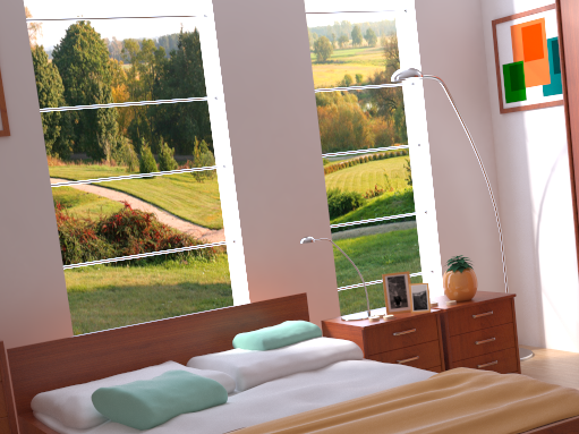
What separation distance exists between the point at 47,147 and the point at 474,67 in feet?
9.21

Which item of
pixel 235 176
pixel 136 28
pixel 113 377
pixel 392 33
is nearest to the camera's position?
pixel 113 377

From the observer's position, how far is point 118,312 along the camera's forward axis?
6.85 metres

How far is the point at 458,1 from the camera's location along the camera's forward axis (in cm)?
563

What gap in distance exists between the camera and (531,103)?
17.8ft

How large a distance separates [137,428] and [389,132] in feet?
13.9

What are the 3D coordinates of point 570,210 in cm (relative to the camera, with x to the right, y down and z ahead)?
(149, -4, 527)

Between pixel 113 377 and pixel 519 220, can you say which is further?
pixel 519 220

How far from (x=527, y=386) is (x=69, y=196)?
13.4 feet

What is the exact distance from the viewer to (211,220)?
710cm

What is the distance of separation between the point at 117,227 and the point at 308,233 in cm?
211

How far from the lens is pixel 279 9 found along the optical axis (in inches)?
201

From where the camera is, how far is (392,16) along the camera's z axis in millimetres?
7357

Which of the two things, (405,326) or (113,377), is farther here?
(405,326)

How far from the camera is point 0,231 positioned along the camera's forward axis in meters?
4.43

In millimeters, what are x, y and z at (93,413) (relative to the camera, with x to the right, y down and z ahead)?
(-725, 727, 3726)

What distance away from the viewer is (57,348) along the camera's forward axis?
428 centimetres

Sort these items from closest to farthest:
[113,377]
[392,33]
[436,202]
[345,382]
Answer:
[345,382] → [113,377] → [436,202] → [392,33]

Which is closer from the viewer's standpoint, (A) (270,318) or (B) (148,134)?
(A) (270,318)

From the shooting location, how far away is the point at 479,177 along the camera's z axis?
5695 mm

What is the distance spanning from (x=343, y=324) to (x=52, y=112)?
9.71ft

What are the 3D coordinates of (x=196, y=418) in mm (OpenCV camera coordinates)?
(-331, 719, 3565)

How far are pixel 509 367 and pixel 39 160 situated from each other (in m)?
2.43
